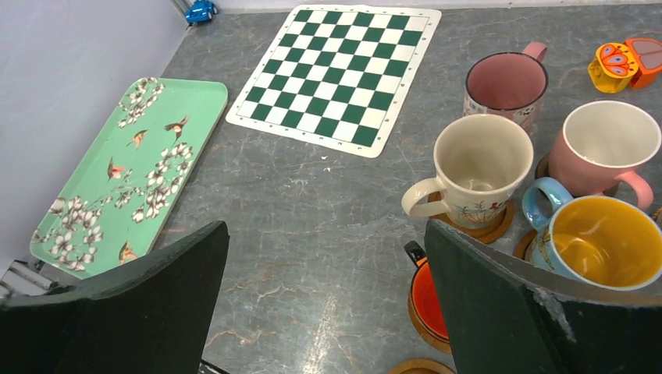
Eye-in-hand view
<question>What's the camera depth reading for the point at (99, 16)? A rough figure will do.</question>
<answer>~727 mm.</answer>
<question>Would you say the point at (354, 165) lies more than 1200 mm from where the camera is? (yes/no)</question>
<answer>No.</answer>
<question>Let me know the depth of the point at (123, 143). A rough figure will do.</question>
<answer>~736 mm.</answer>
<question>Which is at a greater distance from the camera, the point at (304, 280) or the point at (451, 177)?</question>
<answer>The point at (304, 280).</answer>
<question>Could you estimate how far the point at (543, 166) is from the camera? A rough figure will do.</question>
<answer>~448 mm.</answer>
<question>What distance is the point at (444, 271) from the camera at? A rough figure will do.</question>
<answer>~127 mm.</answer>
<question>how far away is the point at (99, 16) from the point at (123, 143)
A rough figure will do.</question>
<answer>~280 mm.</answer>
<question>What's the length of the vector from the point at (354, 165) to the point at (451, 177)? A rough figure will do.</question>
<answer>~166 mm.</answer>
